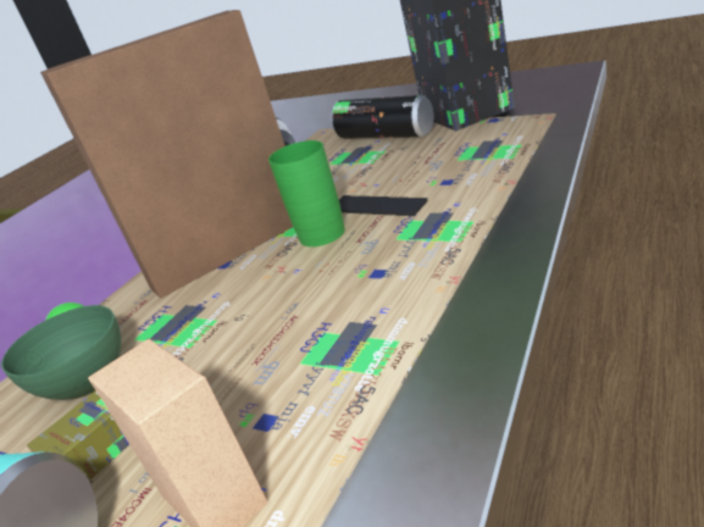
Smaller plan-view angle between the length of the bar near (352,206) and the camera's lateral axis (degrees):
32
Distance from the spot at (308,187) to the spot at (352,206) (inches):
3.7
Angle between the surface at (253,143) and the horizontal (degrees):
90
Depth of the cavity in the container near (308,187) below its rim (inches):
3.5
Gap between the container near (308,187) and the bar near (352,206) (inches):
0.8
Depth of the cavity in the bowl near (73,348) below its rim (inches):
1.6
